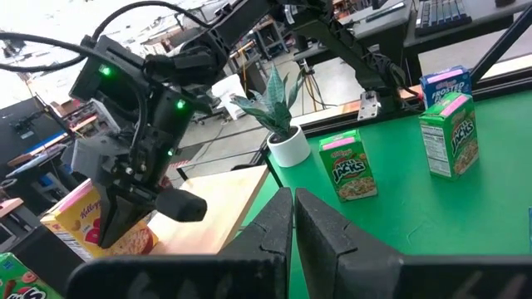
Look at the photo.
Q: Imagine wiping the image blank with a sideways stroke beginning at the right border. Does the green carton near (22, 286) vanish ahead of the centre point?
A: no
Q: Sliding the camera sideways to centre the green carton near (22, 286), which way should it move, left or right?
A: left
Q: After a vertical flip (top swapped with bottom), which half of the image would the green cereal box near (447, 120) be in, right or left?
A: right
